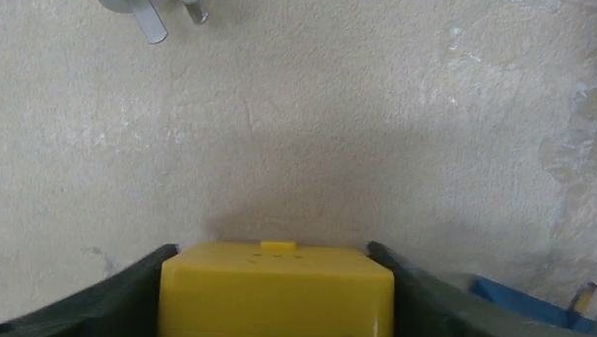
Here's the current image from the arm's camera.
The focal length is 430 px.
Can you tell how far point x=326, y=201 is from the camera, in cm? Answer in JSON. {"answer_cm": 15.9}
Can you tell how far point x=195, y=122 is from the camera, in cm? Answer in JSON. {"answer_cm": 15.6}
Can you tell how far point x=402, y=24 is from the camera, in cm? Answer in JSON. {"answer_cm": 14.6}
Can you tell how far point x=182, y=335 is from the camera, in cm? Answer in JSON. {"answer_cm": 10.3}
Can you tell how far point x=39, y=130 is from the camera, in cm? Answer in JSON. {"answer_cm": 16.1}
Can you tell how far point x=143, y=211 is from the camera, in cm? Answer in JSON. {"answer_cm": 16.4}
